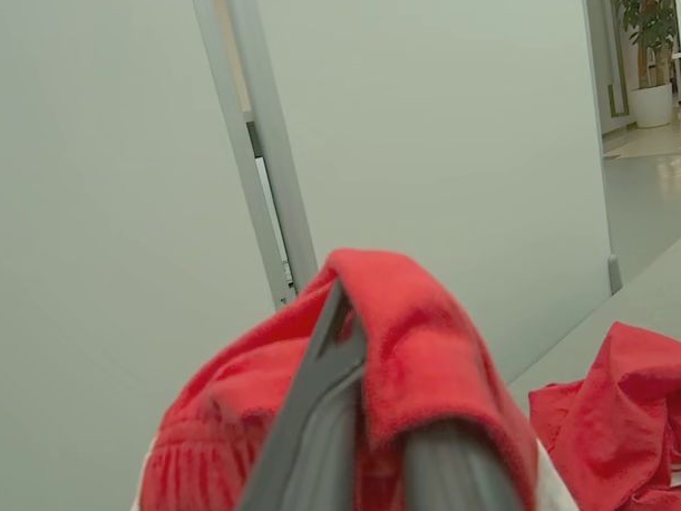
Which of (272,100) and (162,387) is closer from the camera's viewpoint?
(162,387)

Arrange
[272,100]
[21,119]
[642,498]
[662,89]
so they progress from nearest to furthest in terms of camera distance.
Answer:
1. [642,498]
2. [21,119]
3. [272,100]
4. [662,89]

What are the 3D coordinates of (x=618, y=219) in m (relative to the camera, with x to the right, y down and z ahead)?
(1.468, -0.192, 2.828)

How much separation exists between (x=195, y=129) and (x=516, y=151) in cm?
69.6

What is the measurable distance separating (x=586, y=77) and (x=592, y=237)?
38.5 cm

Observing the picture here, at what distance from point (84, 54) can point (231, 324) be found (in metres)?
0.35

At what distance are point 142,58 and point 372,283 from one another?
2.030 ft

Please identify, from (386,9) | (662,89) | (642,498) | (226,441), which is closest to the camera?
(226,441)

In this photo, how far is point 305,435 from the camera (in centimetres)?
6.8

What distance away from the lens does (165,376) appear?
0.65 meters

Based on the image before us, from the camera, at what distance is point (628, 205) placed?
299.7cm

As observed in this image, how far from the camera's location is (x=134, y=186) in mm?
620

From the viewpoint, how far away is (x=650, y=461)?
1.345ft

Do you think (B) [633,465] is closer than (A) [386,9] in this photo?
Yes

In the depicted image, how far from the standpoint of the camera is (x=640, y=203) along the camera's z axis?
2.99 metres

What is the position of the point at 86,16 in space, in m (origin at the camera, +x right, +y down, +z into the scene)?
(-0.268, -0.253, 0.579)

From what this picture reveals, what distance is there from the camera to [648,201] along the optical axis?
9.800ft

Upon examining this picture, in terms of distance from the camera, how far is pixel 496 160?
3.478 feet

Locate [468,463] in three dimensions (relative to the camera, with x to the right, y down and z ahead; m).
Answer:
(0.016, 0.025, 0.066)

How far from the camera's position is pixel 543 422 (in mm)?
471

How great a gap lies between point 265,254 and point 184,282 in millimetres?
120

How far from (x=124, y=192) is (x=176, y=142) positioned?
8.7 centimetres

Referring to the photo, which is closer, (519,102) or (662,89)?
(519,102)
